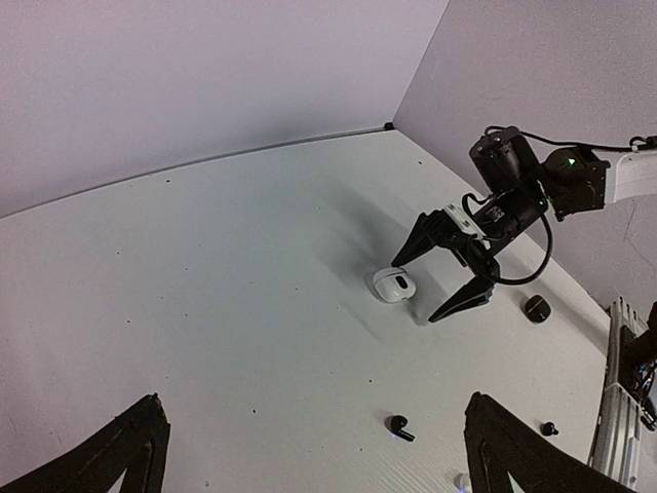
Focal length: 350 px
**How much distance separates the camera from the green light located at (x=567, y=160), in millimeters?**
roughly 328 millimeters

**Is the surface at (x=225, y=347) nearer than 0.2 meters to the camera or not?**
no

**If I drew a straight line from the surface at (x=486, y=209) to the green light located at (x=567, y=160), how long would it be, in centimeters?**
roughly 11.8 centimeters

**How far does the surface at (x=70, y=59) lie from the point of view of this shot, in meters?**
roughly 0.276 meters

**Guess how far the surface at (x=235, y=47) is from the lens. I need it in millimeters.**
roughly 424 millimeters

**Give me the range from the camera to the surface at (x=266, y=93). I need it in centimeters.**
roughly 53.1 centimeters

